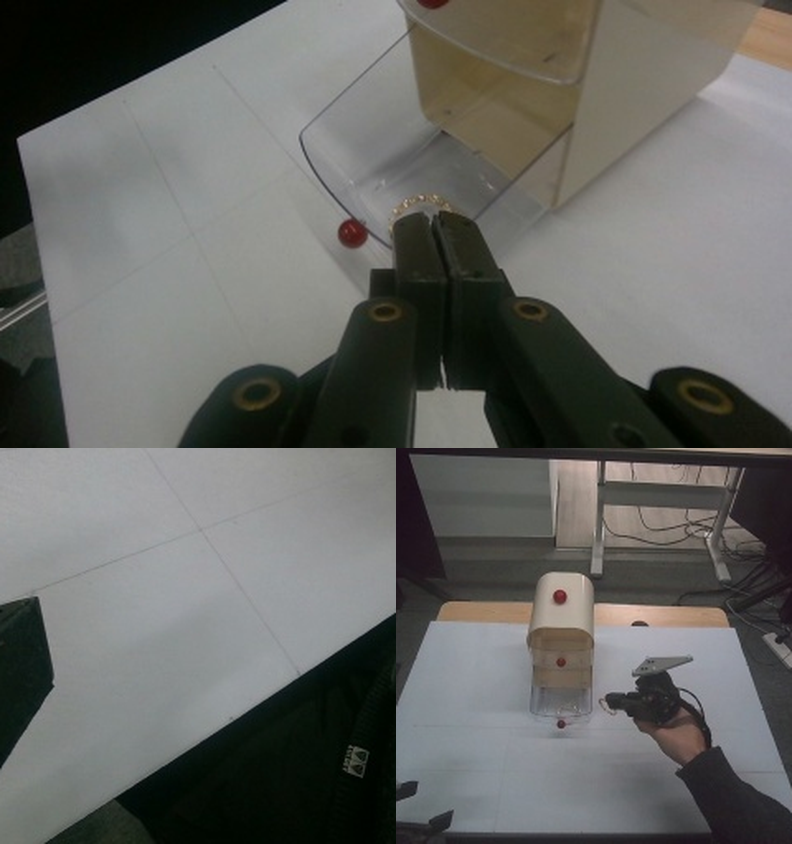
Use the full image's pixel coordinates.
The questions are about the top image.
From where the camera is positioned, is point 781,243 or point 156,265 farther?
point 156,265

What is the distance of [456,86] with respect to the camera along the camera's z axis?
29.7 cm

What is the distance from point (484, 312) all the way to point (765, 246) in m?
0.23

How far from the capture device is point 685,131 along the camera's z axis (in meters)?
0.27

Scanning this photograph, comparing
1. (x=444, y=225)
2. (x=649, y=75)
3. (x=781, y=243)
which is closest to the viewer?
(x=444, y=225)

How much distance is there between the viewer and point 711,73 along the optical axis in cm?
24.6

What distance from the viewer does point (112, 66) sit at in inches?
19.82

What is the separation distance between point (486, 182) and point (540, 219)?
1.74 inches

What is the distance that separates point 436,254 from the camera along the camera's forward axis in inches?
3.58

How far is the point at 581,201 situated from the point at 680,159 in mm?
71

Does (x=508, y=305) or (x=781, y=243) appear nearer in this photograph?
(x=508, y=305)

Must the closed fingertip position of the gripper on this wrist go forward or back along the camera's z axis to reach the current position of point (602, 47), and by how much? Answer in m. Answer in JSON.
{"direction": "forward", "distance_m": 0.038}

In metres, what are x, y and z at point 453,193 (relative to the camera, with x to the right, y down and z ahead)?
(0.039, -0.020, 0.272)

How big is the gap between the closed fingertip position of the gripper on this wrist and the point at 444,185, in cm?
16.9

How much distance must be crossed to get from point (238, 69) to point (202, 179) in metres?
0.14

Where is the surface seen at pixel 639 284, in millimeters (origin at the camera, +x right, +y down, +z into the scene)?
(130, 33, 215)

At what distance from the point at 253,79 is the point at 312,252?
22.0cm

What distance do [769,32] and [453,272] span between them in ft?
1.24

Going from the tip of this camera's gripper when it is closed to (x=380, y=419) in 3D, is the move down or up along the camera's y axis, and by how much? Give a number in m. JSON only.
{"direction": "down", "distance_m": 0.018}

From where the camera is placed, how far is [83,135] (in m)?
0.39

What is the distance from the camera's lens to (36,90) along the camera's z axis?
48.7 cm

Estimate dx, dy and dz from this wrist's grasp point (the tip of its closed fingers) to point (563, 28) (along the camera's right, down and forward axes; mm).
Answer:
(53, -79, 37)

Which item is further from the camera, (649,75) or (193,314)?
(193,314)

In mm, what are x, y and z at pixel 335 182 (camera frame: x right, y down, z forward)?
(-43, -30, 295)

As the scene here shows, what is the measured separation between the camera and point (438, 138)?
0.30 metres

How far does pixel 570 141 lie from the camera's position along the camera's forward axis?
18.3cm

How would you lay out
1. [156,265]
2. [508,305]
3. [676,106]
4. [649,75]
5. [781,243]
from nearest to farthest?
[508,305] → [649,75] → [781,243] → [676,106] → [156,265]
